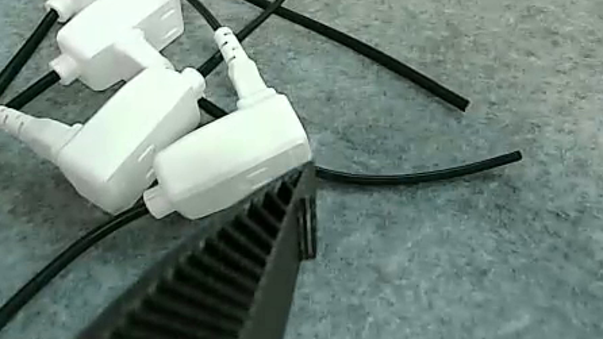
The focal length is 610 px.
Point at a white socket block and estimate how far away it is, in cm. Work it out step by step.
Pixel: (106, 161)
Endpoints: (80, 194), (195, 71)
Size in the image = sqrt((195 - 80)^2 + (194 - 71)^2) = 168 px
Actual size ≈ 5.6 cm
Distance = focal length * actual size / size in the image = 610 * 5.6 / 168 = 20.3 cm
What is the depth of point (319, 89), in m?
0.252
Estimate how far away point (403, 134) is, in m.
0.239
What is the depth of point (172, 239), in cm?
20.5
